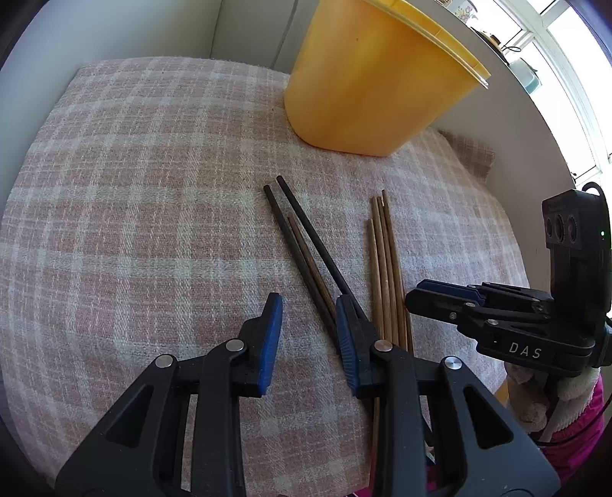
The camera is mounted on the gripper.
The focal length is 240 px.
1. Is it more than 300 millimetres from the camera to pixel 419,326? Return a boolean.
False
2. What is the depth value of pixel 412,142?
Approx. 263 millimetres.
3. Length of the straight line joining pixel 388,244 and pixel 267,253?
Approx. 92 millimetres.
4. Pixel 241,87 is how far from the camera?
Approx. 182 millimetres.
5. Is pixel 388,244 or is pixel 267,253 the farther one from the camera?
Pixel 388,244.
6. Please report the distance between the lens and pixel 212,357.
Approx. 66 millimetres.
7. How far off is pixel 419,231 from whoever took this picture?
Approx. 199 millimetres.
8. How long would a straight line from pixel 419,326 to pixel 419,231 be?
Approx. 86 millimetres.
